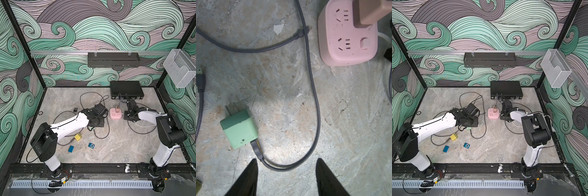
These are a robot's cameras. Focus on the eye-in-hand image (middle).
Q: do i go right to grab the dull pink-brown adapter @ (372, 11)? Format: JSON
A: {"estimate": true}
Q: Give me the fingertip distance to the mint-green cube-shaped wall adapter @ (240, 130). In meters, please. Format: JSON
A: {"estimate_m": 0.094}
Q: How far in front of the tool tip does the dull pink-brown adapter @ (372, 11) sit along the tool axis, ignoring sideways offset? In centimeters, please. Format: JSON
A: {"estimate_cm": 12.1}
